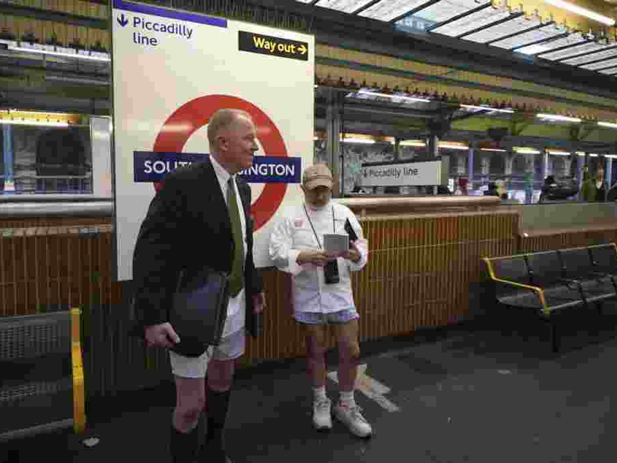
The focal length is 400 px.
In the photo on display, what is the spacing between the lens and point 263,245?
7.93ft

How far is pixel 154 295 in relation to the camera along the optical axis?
1399 mm

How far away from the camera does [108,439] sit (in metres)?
2.13

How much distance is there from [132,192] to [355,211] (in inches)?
74.6

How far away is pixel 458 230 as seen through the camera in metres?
3.78

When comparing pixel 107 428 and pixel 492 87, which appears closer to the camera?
pixel 107 428

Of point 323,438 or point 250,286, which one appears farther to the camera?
point 323,438

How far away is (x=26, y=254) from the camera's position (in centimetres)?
220

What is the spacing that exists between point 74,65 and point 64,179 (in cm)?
304

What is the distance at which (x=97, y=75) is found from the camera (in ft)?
22.6

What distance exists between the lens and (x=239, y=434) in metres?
2.23

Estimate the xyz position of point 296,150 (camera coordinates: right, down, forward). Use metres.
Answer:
(-0.07, -0.50, 2.48)

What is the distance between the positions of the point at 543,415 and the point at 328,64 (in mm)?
4674

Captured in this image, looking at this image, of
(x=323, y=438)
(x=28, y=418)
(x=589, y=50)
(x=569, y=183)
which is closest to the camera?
(x=28, y=418)

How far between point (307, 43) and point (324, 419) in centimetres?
221

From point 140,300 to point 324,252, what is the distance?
0.95 metres

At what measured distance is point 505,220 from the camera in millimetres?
4106

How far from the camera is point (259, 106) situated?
7.62ft

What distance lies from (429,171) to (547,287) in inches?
67.1

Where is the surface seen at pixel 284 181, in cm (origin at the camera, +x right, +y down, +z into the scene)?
(-15, -31, 245)

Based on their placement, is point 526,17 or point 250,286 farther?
point 526,17

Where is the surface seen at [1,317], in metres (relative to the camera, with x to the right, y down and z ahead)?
(-1.53, 0.43, 1.99)

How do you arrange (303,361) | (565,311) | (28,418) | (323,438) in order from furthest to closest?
(565,311), (303,361), (323,438), (28,418)
